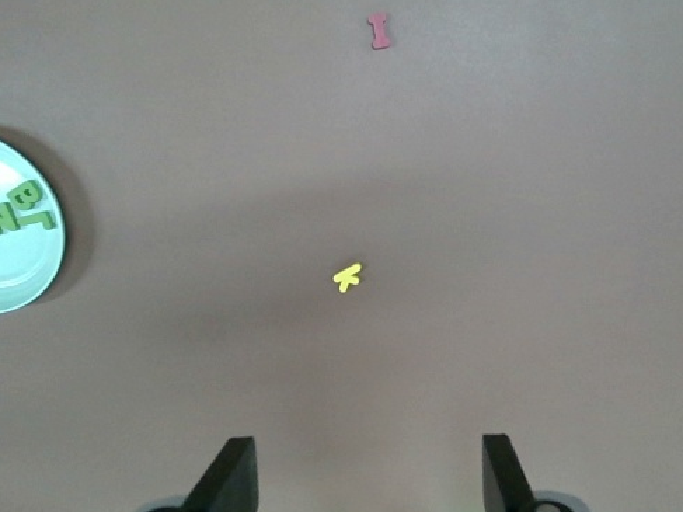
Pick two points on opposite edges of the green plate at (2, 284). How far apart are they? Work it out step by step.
True span ≈ 16.3 cm
Opposite edges: (9, 147), (9, 310)
Apparent span = 310 − 147 = 163 px
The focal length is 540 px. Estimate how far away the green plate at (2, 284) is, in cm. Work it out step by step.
Depth = focal length × true span / apparent span = 540 × 16.3 / 163 = 54.0 cm
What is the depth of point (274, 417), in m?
0.62
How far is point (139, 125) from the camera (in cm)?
53.5
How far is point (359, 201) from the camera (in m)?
0.55
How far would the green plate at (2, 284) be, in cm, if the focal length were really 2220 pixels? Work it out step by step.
Depth = focal length × true span / apparent span = 2220 × 16.3 / 163 = 222.0 cm
